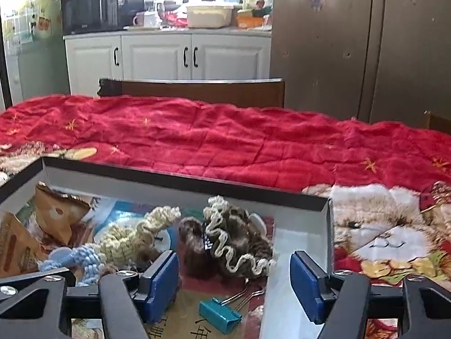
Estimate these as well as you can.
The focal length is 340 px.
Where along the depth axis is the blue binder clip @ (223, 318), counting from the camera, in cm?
20cm
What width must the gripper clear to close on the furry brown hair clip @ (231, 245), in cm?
7cm
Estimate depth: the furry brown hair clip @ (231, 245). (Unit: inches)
9in
